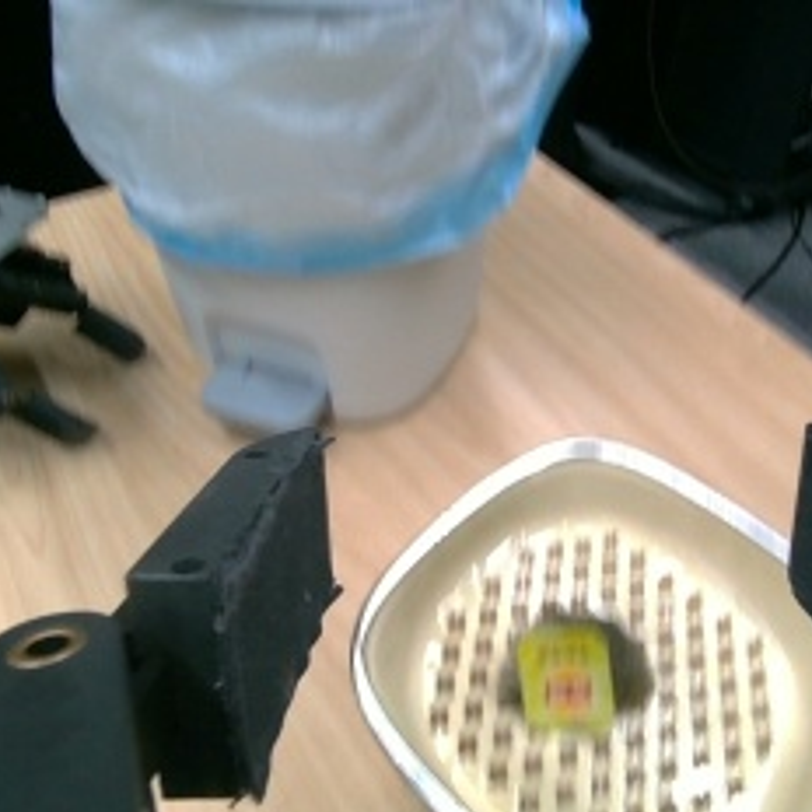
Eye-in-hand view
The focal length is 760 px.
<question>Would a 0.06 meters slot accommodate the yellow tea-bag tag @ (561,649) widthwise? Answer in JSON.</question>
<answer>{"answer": true}</answer>
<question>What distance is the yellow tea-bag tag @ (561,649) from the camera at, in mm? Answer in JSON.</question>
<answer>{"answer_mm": 250}</answer>
